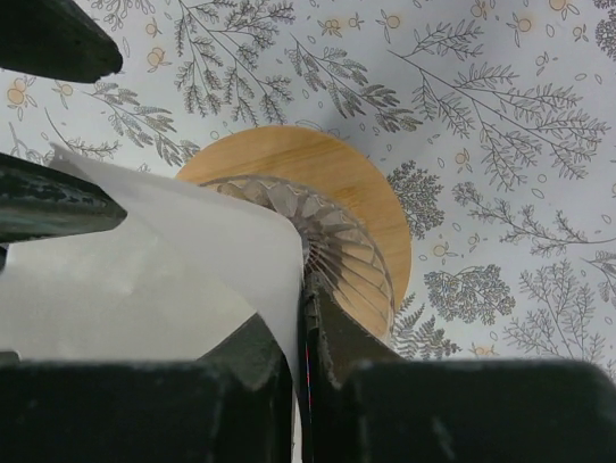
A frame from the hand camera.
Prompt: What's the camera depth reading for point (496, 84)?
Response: 12.2in

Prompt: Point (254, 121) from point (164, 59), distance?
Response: 3.1in

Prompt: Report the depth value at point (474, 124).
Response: 12.6in

